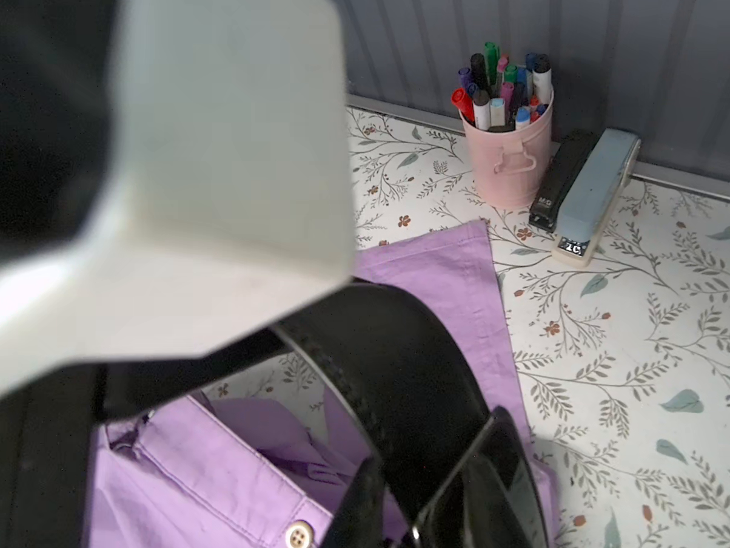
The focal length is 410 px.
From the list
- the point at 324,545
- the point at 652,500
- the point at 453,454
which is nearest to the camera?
the point at 324,545

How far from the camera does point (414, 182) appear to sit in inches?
20.64

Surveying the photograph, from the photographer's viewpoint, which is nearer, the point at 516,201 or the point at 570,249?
the point at 570,249

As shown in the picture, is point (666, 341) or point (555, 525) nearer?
point (555, 525)

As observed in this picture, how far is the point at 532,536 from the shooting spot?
0.069 m

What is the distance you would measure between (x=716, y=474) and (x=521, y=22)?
42.2 cm

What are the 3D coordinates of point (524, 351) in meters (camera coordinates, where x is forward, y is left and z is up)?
(0.378, -0.155, -0.069)

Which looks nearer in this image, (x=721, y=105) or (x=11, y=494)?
(x=11, y=494)

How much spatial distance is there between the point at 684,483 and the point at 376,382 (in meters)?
0.335

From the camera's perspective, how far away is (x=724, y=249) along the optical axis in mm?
345

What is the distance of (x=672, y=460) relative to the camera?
0.977 ft

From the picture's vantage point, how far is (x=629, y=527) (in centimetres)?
29.3

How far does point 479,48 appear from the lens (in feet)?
1.502

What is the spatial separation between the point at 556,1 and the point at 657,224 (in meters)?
0.234

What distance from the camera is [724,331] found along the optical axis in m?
0.318

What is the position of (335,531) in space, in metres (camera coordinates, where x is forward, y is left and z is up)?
(0.073, 0.004, -0.040)

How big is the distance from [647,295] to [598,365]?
3.23 inches

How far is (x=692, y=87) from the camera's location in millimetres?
338

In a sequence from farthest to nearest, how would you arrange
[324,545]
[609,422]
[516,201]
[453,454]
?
[516,201], [609,422], [453,454], [324,545]

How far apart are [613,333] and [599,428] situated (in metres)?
0.082

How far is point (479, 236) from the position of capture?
1.475 ft

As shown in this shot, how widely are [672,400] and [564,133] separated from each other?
1.012ft

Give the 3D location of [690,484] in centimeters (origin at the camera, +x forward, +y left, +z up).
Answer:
(28.7, -25.1, -15.1)
